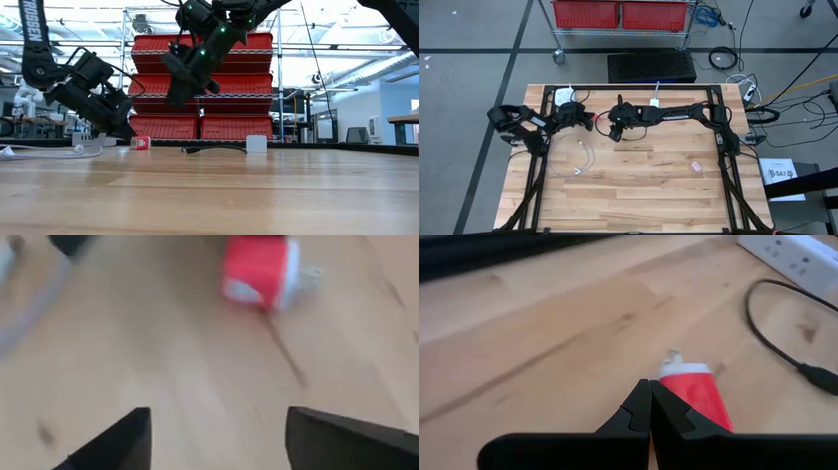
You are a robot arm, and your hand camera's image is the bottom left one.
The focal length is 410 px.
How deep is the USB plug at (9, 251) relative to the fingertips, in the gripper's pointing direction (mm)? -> 165 mm along the approach axis.
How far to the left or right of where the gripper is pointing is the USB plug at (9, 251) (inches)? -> Should be 4.6 in to the left.
